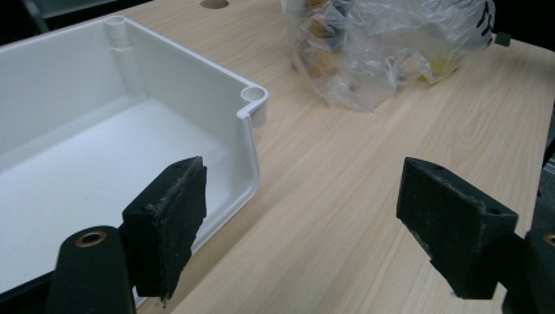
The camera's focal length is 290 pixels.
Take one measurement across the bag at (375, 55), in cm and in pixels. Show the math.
Actual size ≈ 21.0 cm
Endpoints: (292, 55), (470, 55)
Size in pixels = 470 − 292 = 178 px
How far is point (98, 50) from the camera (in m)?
0.267
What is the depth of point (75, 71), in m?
0.260
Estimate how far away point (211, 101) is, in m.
0.243
